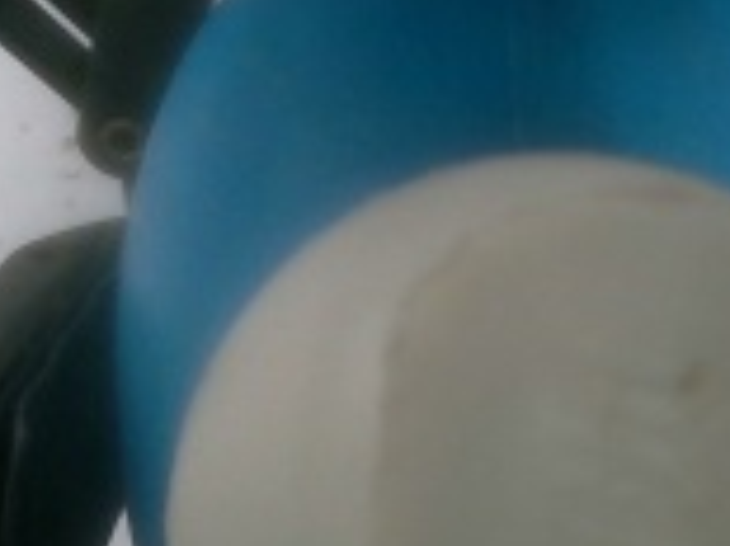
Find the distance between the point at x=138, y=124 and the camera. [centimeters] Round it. Looks like 10 centimeters.
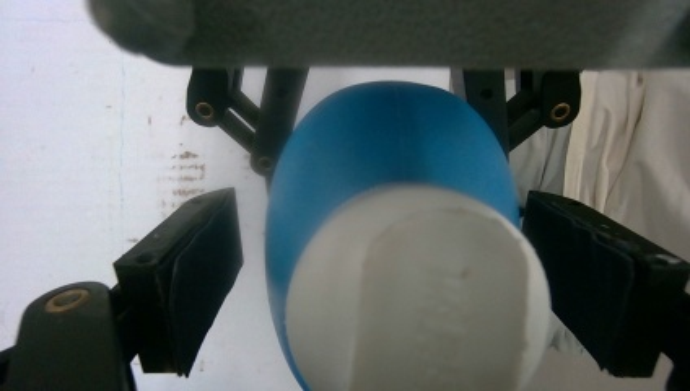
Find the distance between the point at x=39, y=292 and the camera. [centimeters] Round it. Looks like 33 centimeters.
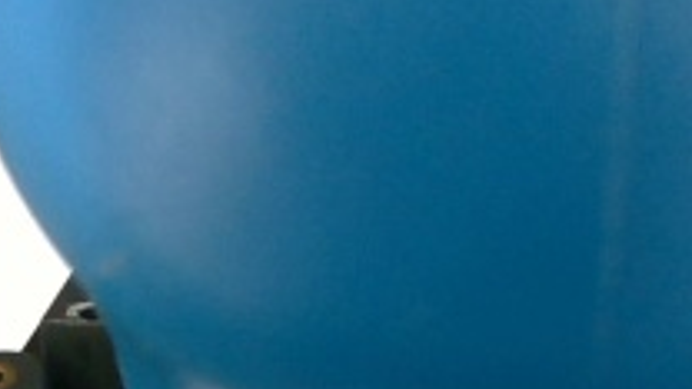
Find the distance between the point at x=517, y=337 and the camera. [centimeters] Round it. Looks like 5 centimeters.
